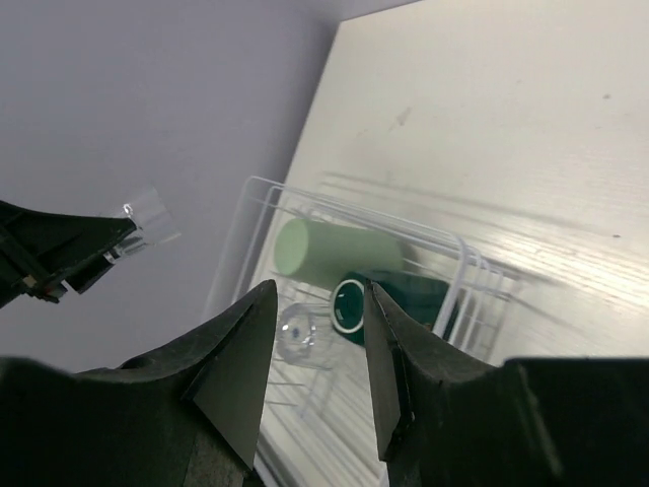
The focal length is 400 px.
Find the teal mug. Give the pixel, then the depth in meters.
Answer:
(416, 290), 0.361 meters

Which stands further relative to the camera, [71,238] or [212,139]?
[212,139]

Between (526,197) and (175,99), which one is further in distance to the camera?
(175,99)

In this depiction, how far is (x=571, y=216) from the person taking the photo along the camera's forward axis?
1.154 feet

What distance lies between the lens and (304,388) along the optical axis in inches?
22.75

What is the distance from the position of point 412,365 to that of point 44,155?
662mm

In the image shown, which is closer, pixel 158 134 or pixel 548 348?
pixel 548 348

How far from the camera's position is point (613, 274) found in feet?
1.045

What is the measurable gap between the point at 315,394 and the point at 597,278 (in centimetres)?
38.1

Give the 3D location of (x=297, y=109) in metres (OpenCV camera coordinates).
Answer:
(-0.067, -0.255, 0.768)

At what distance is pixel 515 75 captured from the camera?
42.5 cm

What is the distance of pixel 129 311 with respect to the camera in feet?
2.240

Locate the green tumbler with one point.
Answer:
[345, 251]

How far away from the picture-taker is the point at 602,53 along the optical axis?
1.184 feet

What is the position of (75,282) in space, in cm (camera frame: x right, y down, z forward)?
(-24.7, 4.0, 37.9)

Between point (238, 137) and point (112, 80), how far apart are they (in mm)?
212

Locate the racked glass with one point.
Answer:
(297, 331)

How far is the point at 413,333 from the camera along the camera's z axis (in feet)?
0.306

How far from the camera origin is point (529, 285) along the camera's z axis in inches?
14.44

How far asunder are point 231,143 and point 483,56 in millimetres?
437
